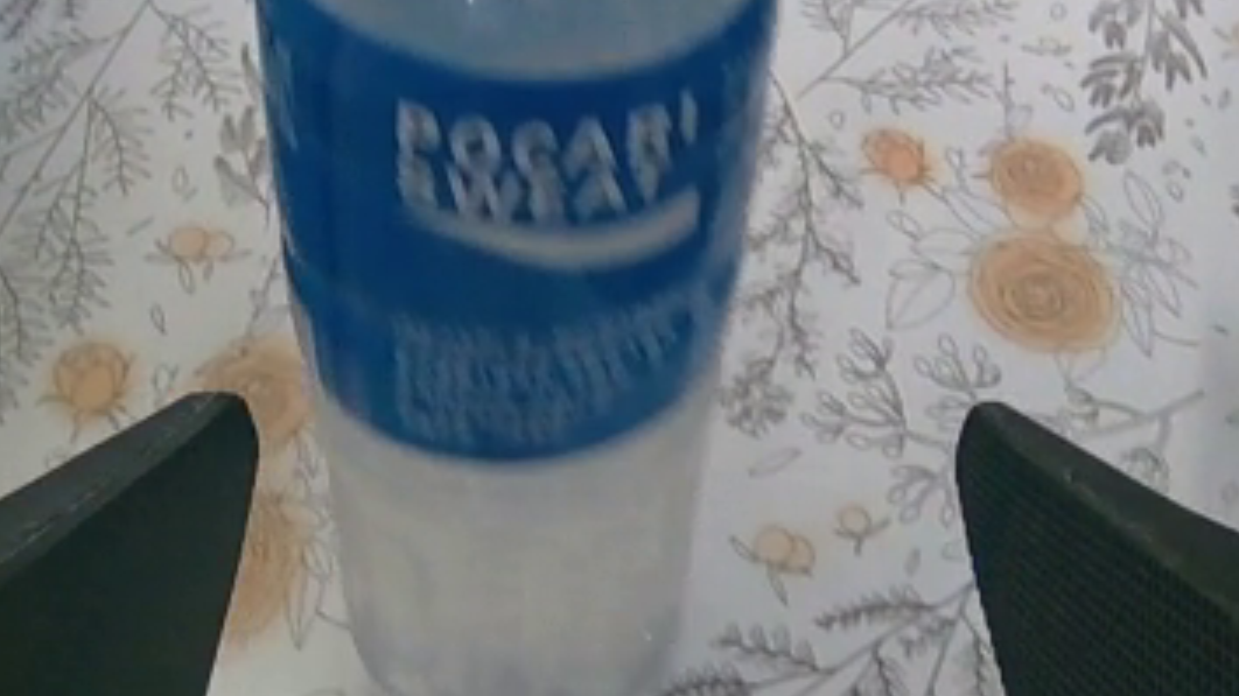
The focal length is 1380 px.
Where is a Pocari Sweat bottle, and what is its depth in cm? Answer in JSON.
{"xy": [516, 36], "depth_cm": 14.1}
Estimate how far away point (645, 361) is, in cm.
18.2
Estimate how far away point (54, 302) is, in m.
0.339
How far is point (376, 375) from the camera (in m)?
0.181
